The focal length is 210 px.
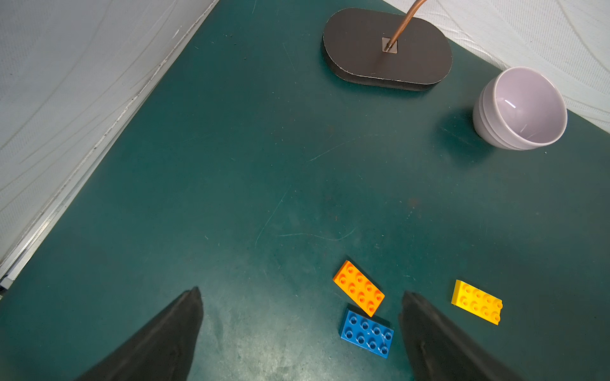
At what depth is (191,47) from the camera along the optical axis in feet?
1.099

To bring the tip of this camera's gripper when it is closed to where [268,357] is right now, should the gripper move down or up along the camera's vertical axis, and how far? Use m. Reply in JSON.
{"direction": "down", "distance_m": 0.148}

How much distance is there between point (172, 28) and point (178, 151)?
0.183 metres

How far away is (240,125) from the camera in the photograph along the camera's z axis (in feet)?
1.039

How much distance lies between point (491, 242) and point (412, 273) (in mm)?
139

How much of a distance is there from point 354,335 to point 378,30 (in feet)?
1.451

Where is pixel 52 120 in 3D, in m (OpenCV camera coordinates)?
(-0.301, -0.074, 0.255)

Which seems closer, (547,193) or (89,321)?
(89,321)

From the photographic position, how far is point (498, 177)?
0.346 meters

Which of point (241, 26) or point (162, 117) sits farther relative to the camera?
point (241, 26)

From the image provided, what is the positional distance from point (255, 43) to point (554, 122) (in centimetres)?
46.5

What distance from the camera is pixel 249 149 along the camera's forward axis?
311 millimetres

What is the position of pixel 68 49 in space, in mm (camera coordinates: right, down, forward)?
(-263, -144, 237)

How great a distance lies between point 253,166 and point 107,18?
0.772 feet

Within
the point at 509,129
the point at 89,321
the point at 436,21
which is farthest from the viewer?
the point at 436,21

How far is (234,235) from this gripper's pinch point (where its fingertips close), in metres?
0.213

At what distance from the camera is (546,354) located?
0.297 meters

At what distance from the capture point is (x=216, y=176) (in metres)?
0.299

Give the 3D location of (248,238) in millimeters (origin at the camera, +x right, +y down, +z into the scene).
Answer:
(-74, 65, 287)

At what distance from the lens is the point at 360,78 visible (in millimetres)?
346

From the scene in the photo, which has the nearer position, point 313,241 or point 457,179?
point 313,241

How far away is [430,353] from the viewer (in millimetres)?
79

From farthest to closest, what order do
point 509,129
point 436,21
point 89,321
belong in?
point 436,21, point 509,129, point 89,321

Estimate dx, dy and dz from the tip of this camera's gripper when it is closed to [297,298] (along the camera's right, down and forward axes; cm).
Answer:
(-0.8, 8.6, 18.3)

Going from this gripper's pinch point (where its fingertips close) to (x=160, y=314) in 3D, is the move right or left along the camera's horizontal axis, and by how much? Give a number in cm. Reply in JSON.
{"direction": "left", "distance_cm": 5.5}

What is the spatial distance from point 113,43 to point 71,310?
1.027ft

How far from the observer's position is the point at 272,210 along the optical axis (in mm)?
297
